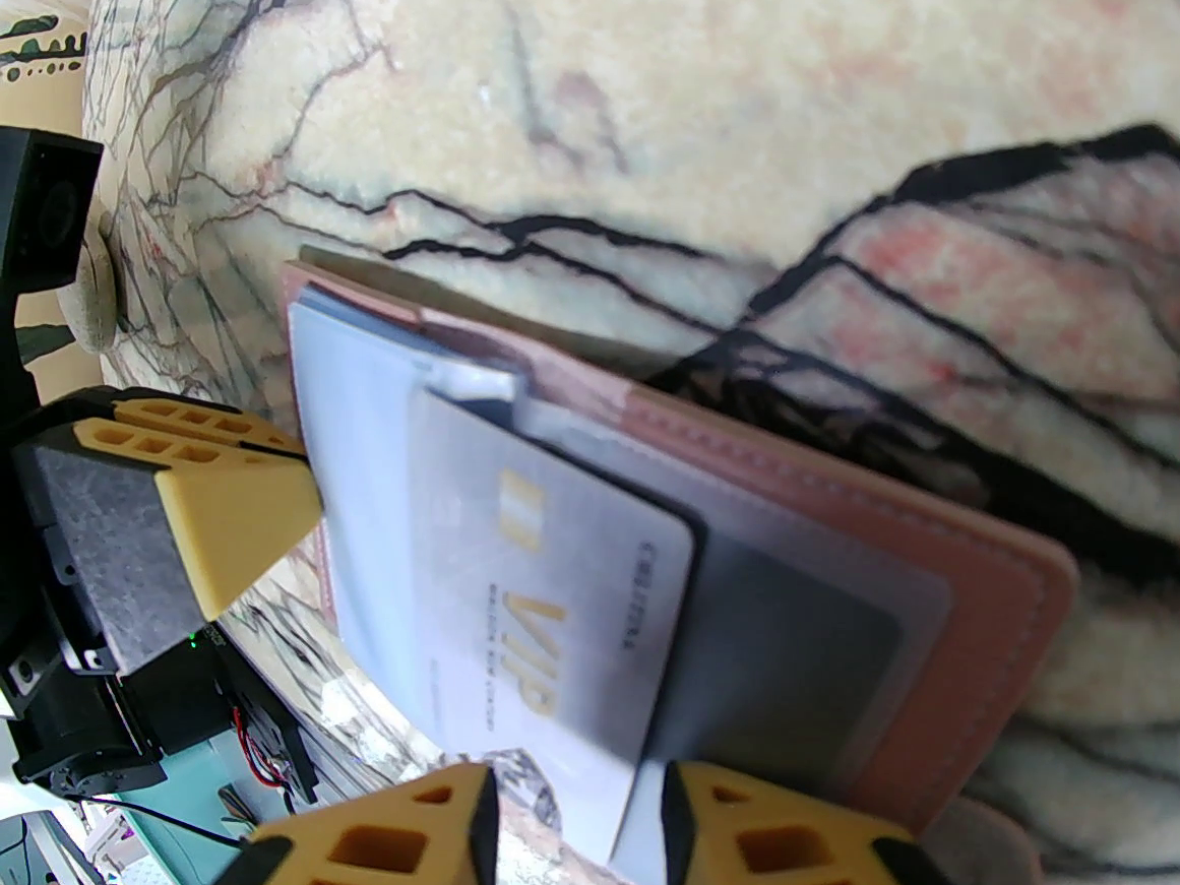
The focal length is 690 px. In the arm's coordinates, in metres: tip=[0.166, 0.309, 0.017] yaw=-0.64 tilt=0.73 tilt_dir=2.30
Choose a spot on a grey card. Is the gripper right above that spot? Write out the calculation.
Grey card: at (570, 574)
Going straight down, the gripper lands at: (629, 717)
Gap right in the image ≈ -0.011 m
Gap up in the image ≈ 0.022 m
Image right, in the arm's axes = (cos(yaw), sin(yaw)) = (cos(-0.64), sin(-0.64)) = (0.802, -0.597)
Image up, in the arm's axes = (-sin(yaw), cos(yaw)) = (0.597, 0.802)
Move = gap right · image right + gap up · image up = -0.011 · (0.802, -0.597) + 0.022 · (0.597, 0.802) = (0.004, 0.024) m
New position = tip + move = (0.166, 0.309) + (0.004, 0.024) = (0.170, 0.333) m
Length of the move = √(0.004² + 0.024²) = 0.024 m
Lined up (within 0.02 m)? 0.024 ≥ 0.02, so no
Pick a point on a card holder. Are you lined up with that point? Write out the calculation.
Card holder: at (917, 574)
Going straight down, the gripper lands at: (629, 717)
Gap right in the image ≈ 0.034 m
Gap up in the image ≈ 0.038 m
Image right, in the arm's axes = (cos(yaw), sin(yaw)) = (cos(-0.64), sin(-0.64)) = (0.802, -0.597)
Image up, in the arm's axes = (-sin(yaw), cos(yaw)) = (0.597, 0.802)
Move = gap right · image right + gap up · image up = 0.034 · (0.802, -0.597) + 0.038 · (0.597, 0.802) = (0.050, 0.010) m
New position = tip + move = (0.166, 0.309) + (0.050, 0.010) = (0.216, 0.319) m
Length of the move = √(0.050² + 0.010²) = 0.051 m
Lined up (within 0.02 m)? 0.051 ≥ 0.02, so no
